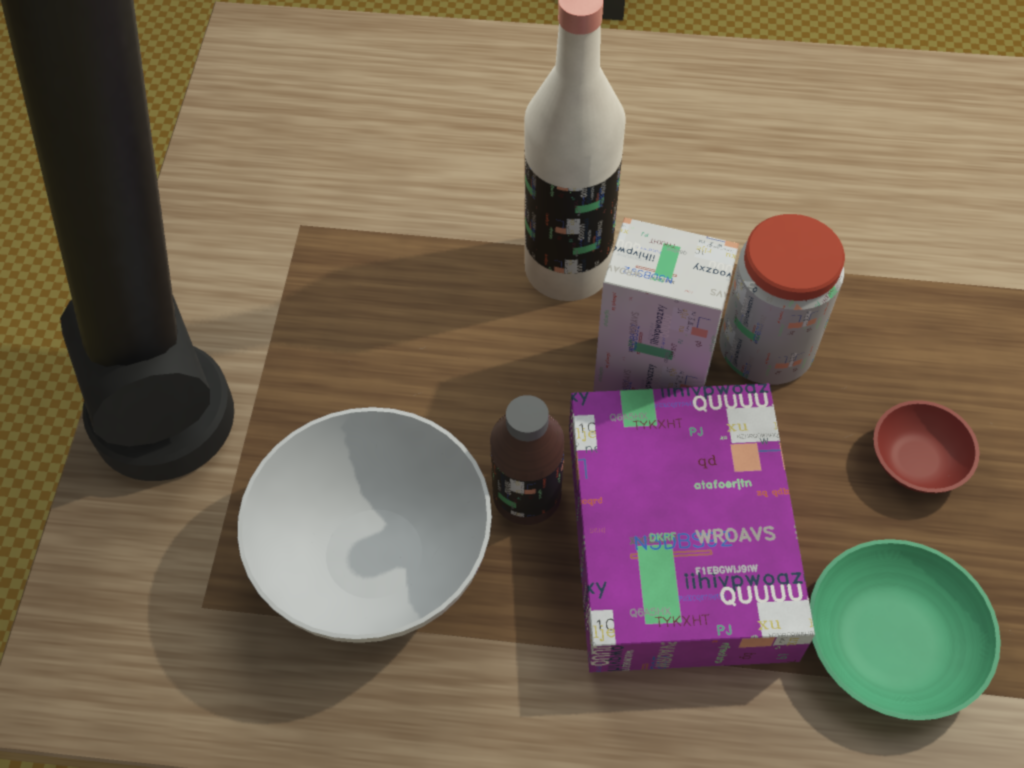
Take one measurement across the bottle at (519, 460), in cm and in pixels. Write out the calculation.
True size: about 5.1 cm
Opposite edges: (491, 460), (562, 460)
Size in pixels = 562 - 491 = 71 px
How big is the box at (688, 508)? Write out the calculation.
True size: about 21.0 cm
Opposite edges: (679, 388), (702, 666)
Size in pixels = sqrt((702 - 679)^2 + (666 - 388)^2) = 279 px
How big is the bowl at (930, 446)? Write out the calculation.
True size: about 7.9 cm
Opposite edges: (874, 446), (978, 446)
Size in pixels = 978 - 874 = 104 px
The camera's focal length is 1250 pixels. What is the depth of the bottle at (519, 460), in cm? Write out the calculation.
Depth = focal length * true size / size in pixels = 1250 * 5.1 / 71 = 89.8 cm
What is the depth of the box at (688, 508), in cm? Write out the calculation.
Depth = focal length * true size / size in pixels = 1250 * 21.0 / 279 = 94.1 cm
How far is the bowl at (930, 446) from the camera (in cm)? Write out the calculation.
Depth = focal length * true size / size in pixels = 1250 * 7.9 / 104 = 95.0 cm
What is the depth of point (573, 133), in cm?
91.5
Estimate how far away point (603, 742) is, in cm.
88.9
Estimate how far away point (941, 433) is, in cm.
100.4
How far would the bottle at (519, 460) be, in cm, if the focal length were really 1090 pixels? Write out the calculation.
Depth = focal length * true size / size in pixels = 1090 * 5.1 / 71 = 78.3 cm
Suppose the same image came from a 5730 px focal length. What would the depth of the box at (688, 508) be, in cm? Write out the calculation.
Depth = focal length * true size / size in pixels = 5730 * 21.0 / 279 = 431.3 cm
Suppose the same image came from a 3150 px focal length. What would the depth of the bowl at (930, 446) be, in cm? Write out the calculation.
Depth = focal length * true size / size in pixels = 3150 * 7.9 / 104 = 239.3 cm
